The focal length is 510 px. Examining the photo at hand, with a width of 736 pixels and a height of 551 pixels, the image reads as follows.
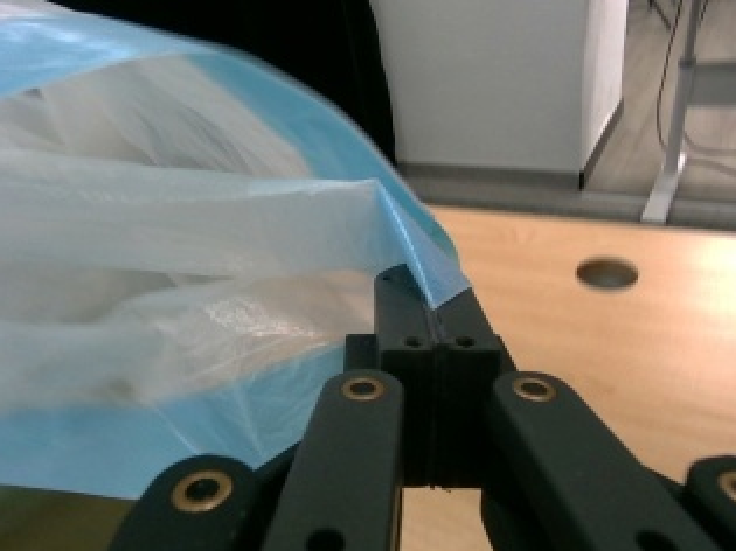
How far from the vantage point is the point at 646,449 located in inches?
11.68

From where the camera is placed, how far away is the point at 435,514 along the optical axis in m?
0.289

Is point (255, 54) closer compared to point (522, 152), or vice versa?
point (255, 54)

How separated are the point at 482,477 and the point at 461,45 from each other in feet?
6.240

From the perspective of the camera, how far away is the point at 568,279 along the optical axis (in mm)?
439

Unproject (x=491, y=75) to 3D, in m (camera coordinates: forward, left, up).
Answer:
(1.763, -0.432, 0.696)

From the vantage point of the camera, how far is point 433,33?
1.790 m

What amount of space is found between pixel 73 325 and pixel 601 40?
1985 millimetres

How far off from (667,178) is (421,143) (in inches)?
35.04

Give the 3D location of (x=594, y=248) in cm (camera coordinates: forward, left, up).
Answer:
(46.9, -21.1, 2.5)

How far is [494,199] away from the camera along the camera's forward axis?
6.187 ft

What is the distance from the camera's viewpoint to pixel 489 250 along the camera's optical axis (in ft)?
1.633

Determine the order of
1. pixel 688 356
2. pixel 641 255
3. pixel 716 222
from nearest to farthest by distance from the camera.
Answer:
1. pixel 688 356
2. pixel 641 255
3. pixel 716 222

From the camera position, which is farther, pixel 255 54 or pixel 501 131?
pixel 501 131

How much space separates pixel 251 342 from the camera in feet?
0.513

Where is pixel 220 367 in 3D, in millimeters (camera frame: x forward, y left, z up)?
(156, 45, -28)

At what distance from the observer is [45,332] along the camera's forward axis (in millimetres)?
163

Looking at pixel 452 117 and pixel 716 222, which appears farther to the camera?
pixel 452 117

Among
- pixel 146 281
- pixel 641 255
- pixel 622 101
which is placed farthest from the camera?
pixel 622 101

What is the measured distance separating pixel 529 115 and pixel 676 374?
1.606 meters

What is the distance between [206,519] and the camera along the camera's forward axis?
2.01 inches

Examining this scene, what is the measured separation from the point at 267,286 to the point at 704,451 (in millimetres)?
277

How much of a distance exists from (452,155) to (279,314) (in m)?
1.950
